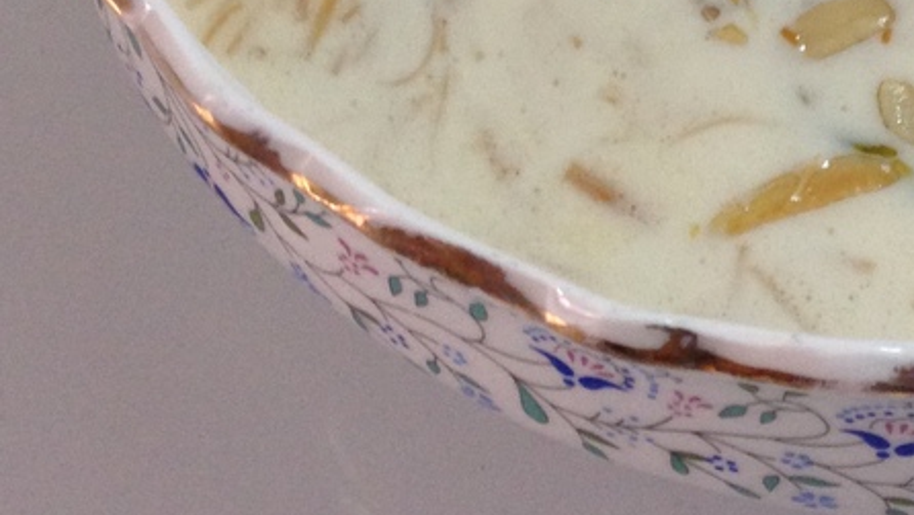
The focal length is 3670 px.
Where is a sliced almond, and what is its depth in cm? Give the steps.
Location: (810, 189)
Edges: (710, 222), (902, 161)
Size in pixels = √((902 − 710)² + (222 − 161)²) = 201 px
True size ≈ 2.0 cm
Distance from the camera = focal length × true size / size in pixels = 3670 × 2.0 / 201 = 36.5 cm
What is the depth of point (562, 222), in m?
0.354
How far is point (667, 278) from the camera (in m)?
0.350
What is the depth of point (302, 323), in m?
0.399
